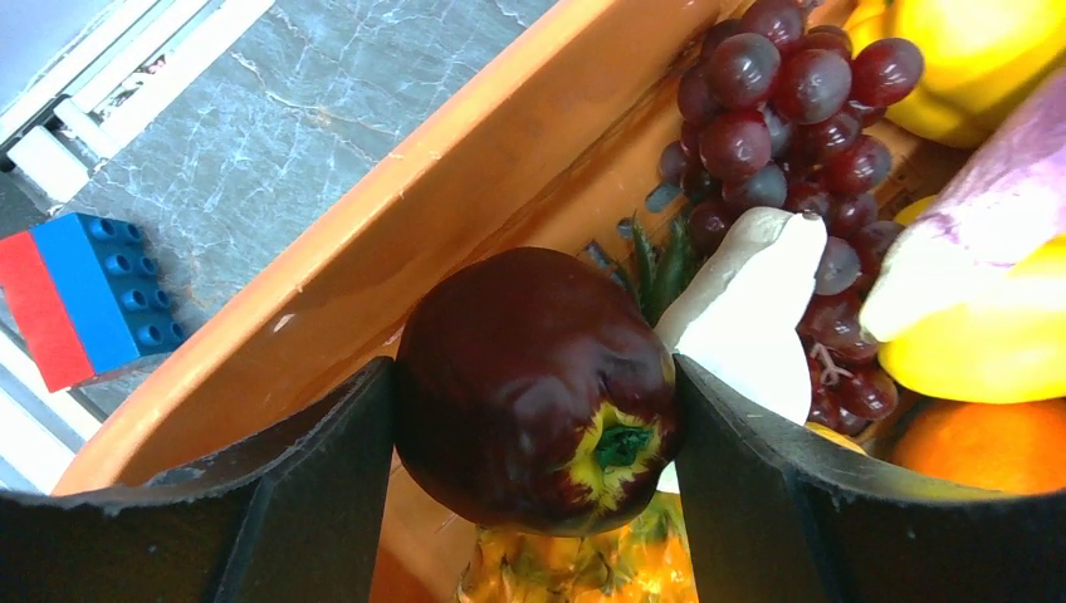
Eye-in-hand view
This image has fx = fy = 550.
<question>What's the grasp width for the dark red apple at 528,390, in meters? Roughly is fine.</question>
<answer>It measures about 0.06 meters.</answer>
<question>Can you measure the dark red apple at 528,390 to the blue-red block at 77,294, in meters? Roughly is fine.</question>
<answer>About 0.21 meters apart.</answer>
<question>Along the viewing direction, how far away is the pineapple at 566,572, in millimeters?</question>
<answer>About 151 millimeters.</answer>
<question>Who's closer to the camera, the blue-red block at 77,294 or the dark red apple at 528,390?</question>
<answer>It looks like the dark red apple is nearer.</answer>
